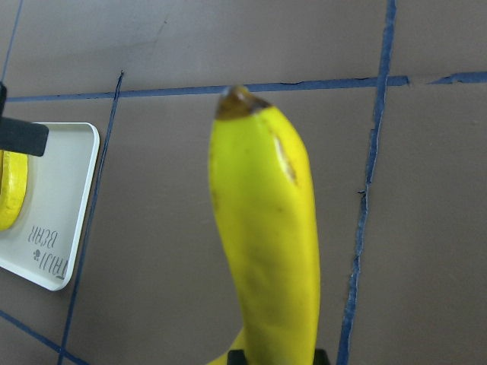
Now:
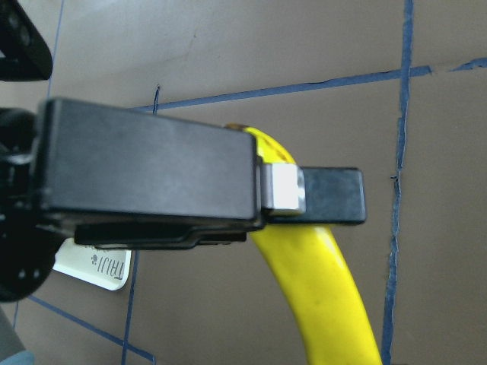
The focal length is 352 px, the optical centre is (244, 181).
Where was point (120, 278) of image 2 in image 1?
[62, 278]
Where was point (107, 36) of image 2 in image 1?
[73, 13]
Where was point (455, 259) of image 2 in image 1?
[418, 286]
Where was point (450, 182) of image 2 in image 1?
[419, 202]
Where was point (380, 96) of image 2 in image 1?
[354, 104]
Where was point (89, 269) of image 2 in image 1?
[30, 265]
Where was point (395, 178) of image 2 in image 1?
[362, 193]
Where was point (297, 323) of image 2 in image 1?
moved
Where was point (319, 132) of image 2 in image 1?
hidden
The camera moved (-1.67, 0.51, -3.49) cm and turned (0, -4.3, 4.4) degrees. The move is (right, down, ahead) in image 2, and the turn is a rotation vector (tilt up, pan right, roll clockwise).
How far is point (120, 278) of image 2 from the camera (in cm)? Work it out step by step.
Same point in image 1: (62, 278)
Lens distortion: small
Corrected for the turn = (62, 278) rotated by (0, 4.3, -4.4) degrees = (102, 287)
Disparity in x = 102 - 120 = -18 px
Pixels from centre = 102 - 244 = -142 px
Depth = (focal length · move right - pixels from centre · move ahead) / disparity = (352 · (-1.67) - (-142) · (-3.49)) / (-18) = (-587.84 - 495.58) / (-18) = -1083.42 / (-18) = 60.2 cm
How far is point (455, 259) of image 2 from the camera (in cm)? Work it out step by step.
Same point in image 1: (418, 286)
Lens distortion: small
Corrected for the turn = (418, 286) rotated by (0, 4.3, -4.4) degrees = (460, 275)
Disparity in y = 275 - 259 = 16 px
Pixels from centre = 275 - 181 = 94 px
Depth = (focal length · move down - pixels from centre · move ahead) / disparity = (352 · 0.51 - 94 · (-3.49)) / 16 = (179.52 - (-328.06)) / 16 = 507.58 / 16 = 31.7 cm
